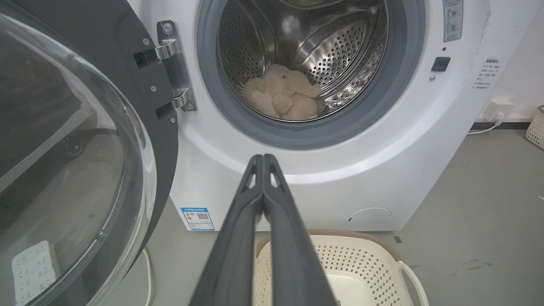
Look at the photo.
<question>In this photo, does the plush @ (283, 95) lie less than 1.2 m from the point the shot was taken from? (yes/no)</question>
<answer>yes</answer>
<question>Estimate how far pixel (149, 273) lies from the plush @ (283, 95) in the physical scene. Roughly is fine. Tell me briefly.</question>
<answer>Just about 0.58 m.</answer>
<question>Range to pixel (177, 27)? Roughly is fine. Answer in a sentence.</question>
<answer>The depth is 0.29 m.</answer>
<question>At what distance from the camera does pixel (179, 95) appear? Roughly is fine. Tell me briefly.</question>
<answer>About 0.33 m.</answer>
